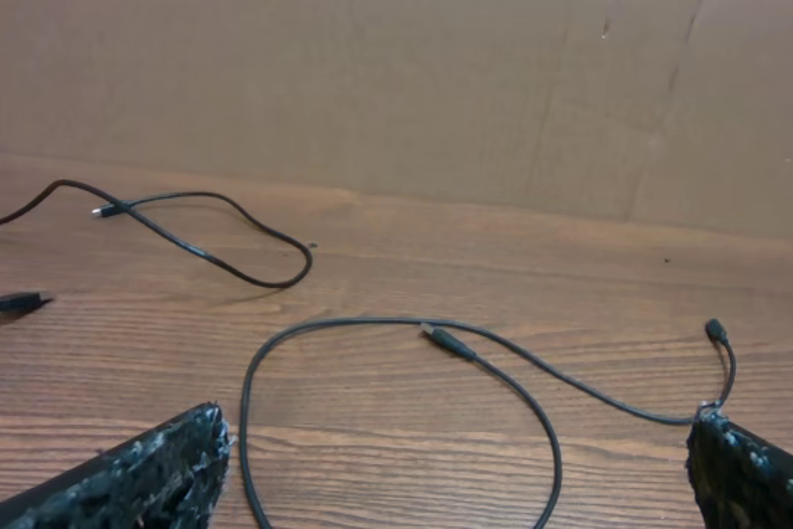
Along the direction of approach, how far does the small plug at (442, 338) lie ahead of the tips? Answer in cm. The axial distance from the jaws to the small plug at (442, 338) is 23.8 cm.
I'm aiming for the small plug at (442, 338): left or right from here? Aligning the TCP with the small plug at (442, 338) requires a shift to the left.
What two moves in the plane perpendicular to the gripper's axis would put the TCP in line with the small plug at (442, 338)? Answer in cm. The in-plane displacement from the gripper axis to the small plug at (442, 338) amounts to 1.8 cm left and 14.3 cm down.
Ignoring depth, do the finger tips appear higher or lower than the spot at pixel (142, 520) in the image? In the image, the finger tips appear higher than the spot at pixel (142, 520).
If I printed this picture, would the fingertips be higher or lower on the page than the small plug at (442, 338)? In the picture, the fingertips appear lower than the small plug at (442, 338).
